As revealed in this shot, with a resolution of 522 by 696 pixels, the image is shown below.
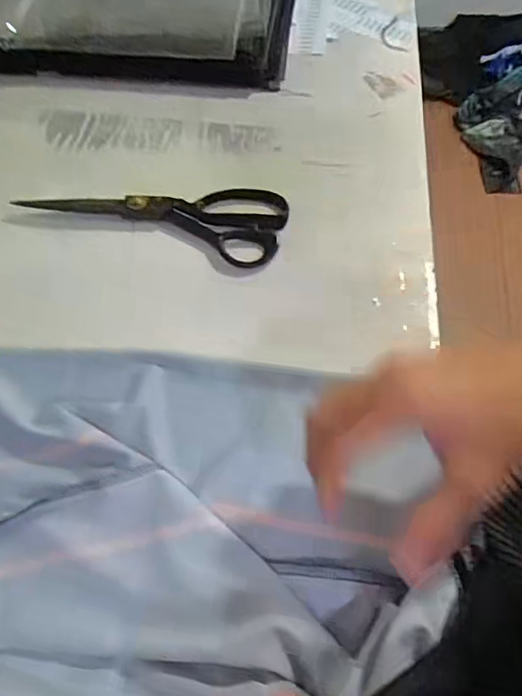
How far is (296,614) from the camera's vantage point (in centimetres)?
31.9

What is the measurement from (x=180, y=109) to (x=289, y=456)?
37.1cm

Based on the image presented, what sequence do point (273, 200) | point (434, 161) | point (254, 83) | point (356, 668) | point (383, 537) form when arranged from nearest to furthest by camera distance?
point (356, 668) → point (383, 537) → point (273, 200) → point (254, 83) → point (434, 161)

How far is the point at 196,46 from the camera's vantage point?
0.530m

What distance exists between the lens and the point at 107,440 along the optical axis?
371 millimetres

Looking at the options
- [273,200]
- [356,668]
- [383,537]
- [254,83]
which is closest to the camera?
[356,668]

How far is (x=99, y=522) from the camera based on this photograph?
350 millimetres

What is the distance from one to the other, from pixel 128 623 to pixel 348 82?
20.54 inches

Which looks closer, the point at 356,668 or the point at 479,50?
the point at 356,668

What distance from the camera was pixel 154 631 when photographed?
31.7 centimetres

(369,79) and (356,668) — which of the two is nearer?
(356,668)

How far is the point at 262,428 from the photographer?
383 millimetres

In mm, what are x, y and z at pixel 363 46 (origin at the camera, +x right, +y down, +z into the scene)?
(111, -327, 570)

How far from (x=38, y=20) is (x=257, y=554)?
565 millimetres

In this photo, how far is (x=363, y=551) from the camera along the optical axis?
0.344 metres

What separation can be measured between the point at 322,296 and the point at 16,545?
287mm

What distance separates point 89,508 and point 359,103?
45.3 centimetres

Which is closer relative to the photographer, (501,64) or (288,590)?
(288,590)

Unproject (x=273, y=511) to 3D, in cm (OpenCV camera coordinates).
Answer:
(0.8, 11.0, 36.1)

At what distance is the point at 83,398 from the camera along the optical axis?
0.398 meters

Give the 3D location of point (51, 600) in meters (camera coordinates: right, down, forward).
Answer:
(-0.131, 0.157, 0.333)

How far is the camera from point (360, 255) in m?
0.453

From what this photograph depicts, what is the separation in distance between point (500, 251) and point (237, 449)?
1.335 m
